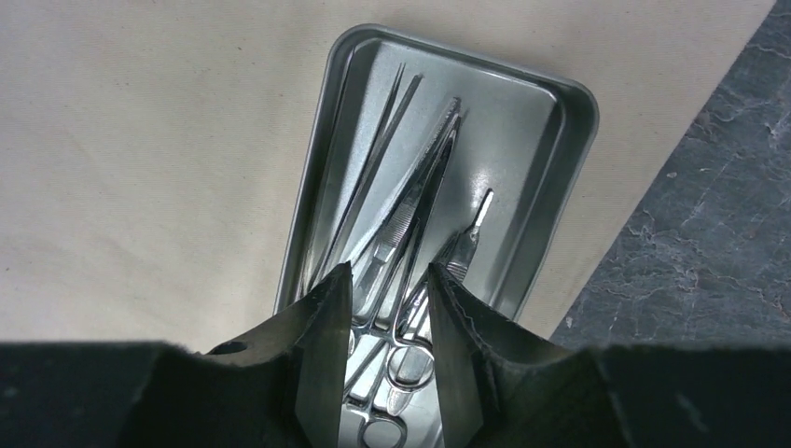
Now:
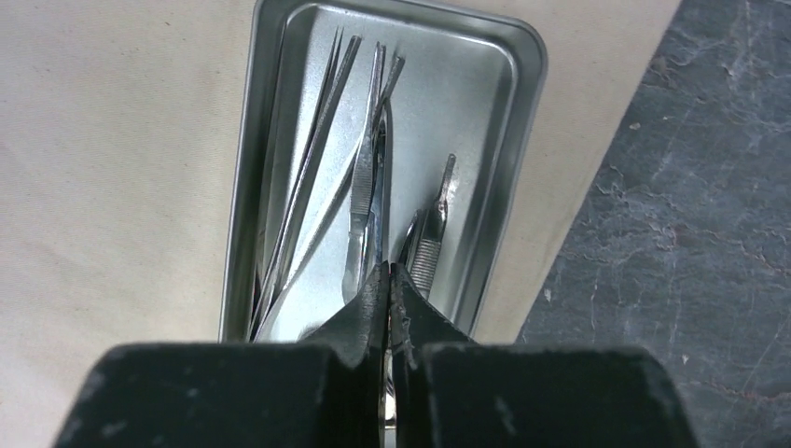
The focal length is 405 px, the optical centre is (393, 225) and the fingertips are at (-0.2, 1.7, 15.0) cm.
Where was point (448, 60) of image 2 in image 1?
[500, 101]
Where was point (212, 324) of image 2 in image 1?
[256, 319]
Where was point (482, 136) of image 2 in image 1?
[524, 173]
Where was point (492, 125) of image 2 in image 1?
[536, 164]
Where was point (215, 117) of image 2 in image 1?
[275, 136]
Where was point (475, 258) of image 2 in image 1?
[505, 283]
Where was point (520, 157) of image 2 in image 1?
[563, 202]
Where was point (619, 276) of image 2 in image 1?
[639, 311]
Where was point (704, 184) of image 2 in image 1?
[732, 233]
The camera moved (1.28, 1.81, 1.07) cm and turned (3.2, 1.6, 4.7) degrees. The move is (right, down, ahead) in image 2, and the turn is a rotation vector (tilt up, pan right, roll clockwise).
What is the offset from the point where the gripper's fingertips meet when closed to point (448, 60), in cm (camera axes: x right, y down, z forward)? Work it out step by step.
In image 1: (500, 101)
Lens distortion: small
Corrected for the turn = (500, 101) rotated by (-3.2, -1.6, -4.7) degrees = (477, 118)
Disparity in y = 118 - 60 = 58 px
Pixels from centre = 118 - 225 = -107 px
Depth = (focal length * move down - pixels from centre * move ahead) / disparity = (405 * 1.81 - (-107) * 1.07) / 58 = (733.05 - (-114.49)) / 58 = 847.54 / 58 = 14.6 cm
Right of the camera = (x - centre x) * depth / focal length = (448 - 393) * 14.6 / 405 = 2.0 cm
Down from the camera = (y - centre y) * depth / focal length = (60 - 225) * 14.6 / 405 = -5.9 cm
From the fingertips = (right, down, depth) - fingertips = (2.0, -5.9, 14.6) - (-0.2, 1.7, 15.0) = (2.2, -7.6, -0.4) cm
Between the fingers? no
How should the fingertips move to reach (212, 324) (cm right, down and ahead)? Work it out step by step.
In image 1: (256, 319)
Lens distortion: small
Corrected for the turn = (256, 319) rotated by (-3.2, -1.6, -4.7) degrees = (250, 356)
Disparity in x = 250 - 212 = 38 px
Pixels from centre = 250 - 393 = -143 px
Depth = (focal length * move right - pixels from centre * move ahead) / disparity = (405 * 1.28 - (-143) * 1.07) / 38 = (518.4 - (-153.01)) / 38 = 671.41 / 38 = 17.7 cm
Right of the camera = (x - centre x) * depth / focal length = (212 - 393) * 17.7 / 405 = -7.9 cm
Down from the camera = (y - centre y) * depth / focal length = (324 - 225) * 17.7 / 405 = 4.3 cm
From the fingertips = (right, down, depth) - fingertips = (-7.9, 4.3, 17.7) - (-0.2, 1.7, 15.0) = (-7.7, 2.6, 2.7) cm
Between the fingers? no
